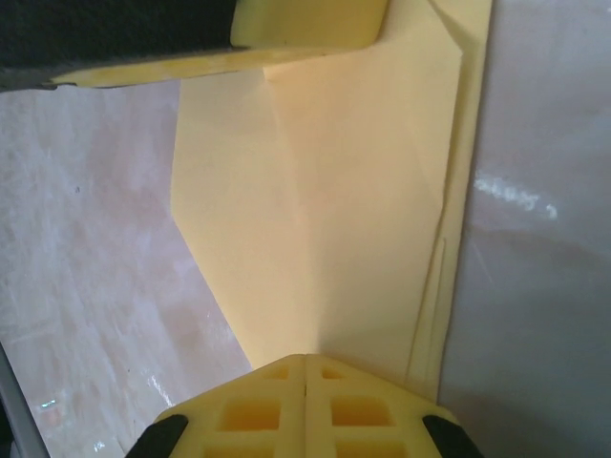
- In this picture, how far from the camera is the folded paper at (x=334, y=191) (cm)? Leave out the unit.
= 8.9
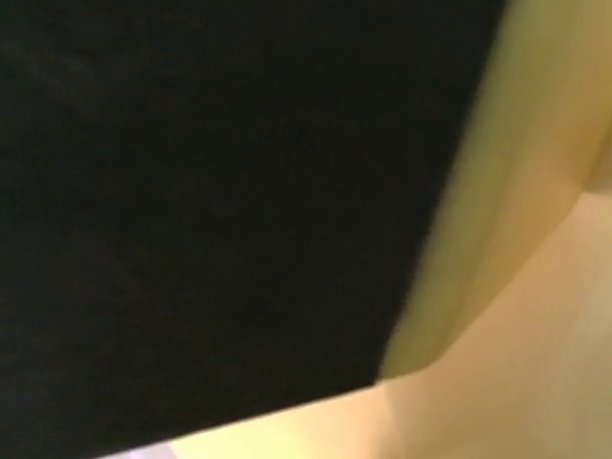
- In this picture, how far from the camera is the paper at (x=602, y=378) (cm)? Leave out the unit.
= 7.5
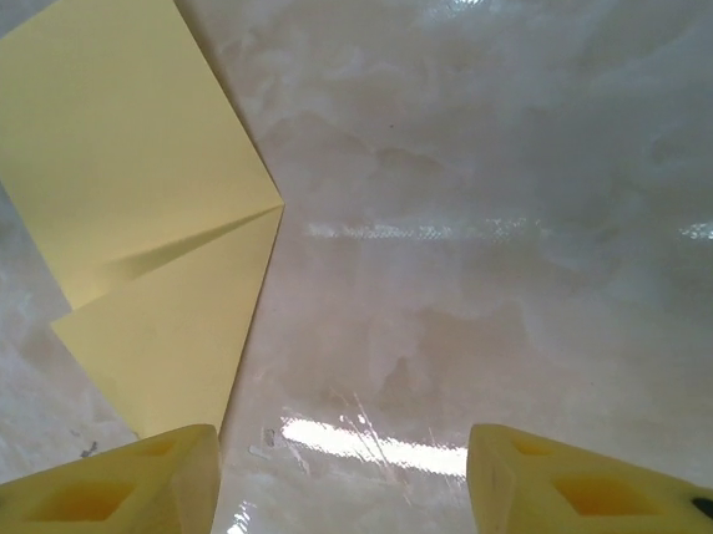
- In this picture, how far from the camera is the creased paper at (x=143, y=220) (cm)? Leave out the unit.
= 19.3
